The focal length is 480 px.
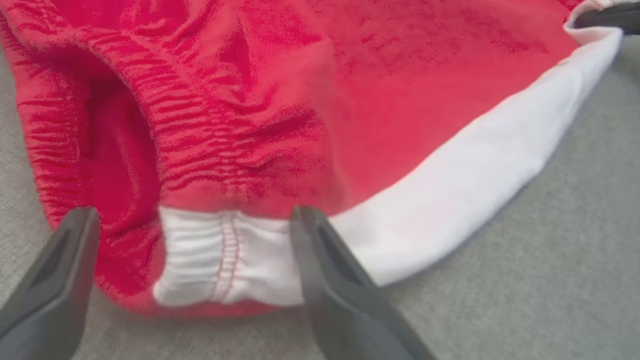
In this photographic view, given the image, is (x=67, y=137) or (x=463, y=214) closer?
(x=67, y=137)

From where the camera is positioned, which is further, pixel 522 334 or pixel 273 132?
pixel 522 334

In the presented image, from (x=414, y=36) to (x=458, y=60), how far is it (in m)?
0.020

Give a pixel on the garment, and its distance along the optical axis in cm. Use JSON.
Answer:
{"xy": [282, 8], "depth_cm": 15.7}

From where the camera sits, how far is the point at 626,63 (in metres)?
0.267

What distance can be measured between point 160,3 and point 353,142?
77 mm

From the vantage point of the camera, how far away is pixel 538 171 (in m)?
0.197

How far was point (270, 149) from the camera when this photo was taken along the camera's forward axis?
0.360 ft

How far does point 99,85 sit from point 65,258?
0.073 metres

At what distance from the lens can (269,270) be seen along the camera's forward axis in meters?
0.106

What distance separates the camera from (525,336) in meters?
0.153

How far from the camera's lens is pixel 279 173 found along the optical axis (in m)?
0.110

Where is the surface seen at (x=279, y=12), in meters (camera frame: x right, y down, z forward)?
(-0.013, -0.055, 0.156)

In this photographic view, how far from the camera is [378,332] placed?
0.076 metres

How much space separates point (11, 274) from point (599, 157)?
0.704ft

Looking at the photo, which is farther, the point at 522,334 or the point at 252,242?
the point at 522,334

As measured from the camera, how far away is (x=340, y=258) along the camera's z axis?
0.089 meters

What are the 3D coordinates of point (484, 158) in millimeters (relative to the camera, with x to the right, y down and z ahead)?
(55, -8, 182)
